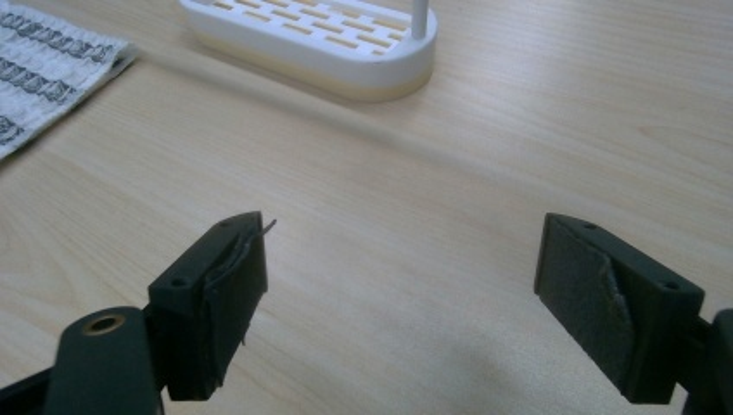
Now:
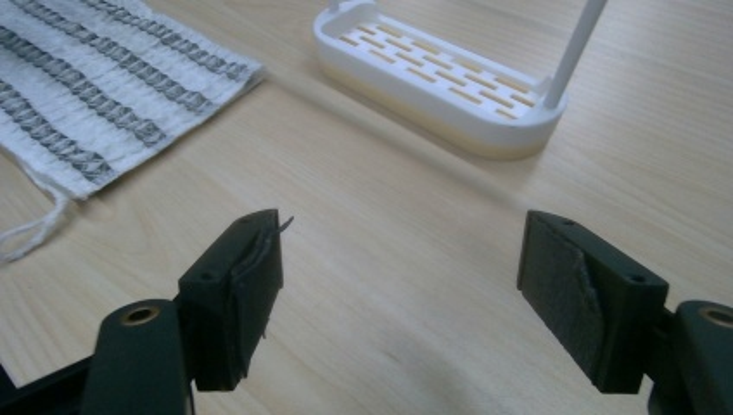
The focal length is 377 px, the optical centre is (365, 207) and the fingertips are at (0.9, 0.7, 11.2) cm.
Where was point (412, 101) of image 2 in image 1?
[285, 55]
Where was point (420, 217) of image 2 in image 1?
[299, 170]
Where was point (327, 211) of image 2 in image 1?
[203, 180]
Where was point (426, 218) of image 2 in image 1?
[305, 171]
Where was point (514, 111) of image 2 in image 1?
[390, 49]
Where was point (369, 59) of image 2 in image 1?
[243, 21]
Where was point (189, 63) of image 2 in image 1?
[50, 51]
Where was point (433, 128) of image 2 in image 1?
[311, 80]
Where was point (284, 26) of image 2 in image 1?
[159, 2]
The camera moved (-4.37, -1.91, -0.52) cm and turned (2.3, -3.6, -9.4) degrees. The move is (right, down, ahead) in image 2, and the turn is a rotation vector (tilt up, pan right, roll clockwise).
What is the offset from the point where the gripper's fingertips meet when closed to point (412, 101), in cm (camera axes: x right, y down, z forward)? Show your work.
In image 1: (285, 55)
Lens distortion: small
Corrected for the turn = (285, 55) rotated by (-2.3, 3.6, 9.4) degrees = (334, 65)
Parallax in x = 334 - 412 = -78 px
Pixels from centre = 334 - 365 = -31 px
Depth = (focal length * move right - pixels from centre * move ahead) / parallax = (377 * (-4.37) - (-31) * (-0.52)) / (-78) = (-1647.49 - 16.12) / (-78) = -1663.61 / (-78) = 21.3 cm
Right of the camera = (x - centre x) * depth / focal length = (412 - 365) * 21.3 / 377 = 2.7 cm
Down from the camera = (y - centre y) * depth / focal length = (101 - 207) * 21.3 / 377 = -6.0 cm
From the fingertips = (right, down, depth) - fingertips = (2.7, -6.0, 21.3) - (0.9, 0.7, 11.2) = (1.8, -6.7, 10.1) cm
Between the fingers? no
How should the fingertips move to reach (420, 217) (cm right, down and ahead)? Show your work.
In image 1: (299, 170)
Lens distortion: small
Corrected for the turn = (299, 170) rotated by (-2.3, 3.6, 9.4) degrees = (329, 177)
Parallax in x = 329 - 420 = -91 px
Pixels from centre = 329 - 365 = -36 px
Depth = (focal length * move right - pixels from centre * move ahead) / parallax = (377 * (-4.37) - (-36) * (-0.52)) / (-91) = (-1647.49 - 18.72) / (-91) = -1666.21 / (-91) = 18.3 cm
Right of the camera = (x - centre x) * depth / focal length = (420 - 365) * 18.3 / 377 = 2.7 cm
Down from the camera = (y - centre y) * depth / focal length = (217 - 207) * 18.3 / 377 = 0.5 cm
From the fingertips = (right, down, depth) - fingertips = (2.7, 0.5, 18.3) - (0.9, 0.7, 11.2) = (1.8, -0.2, 7.1) cm
Between the fingers? no
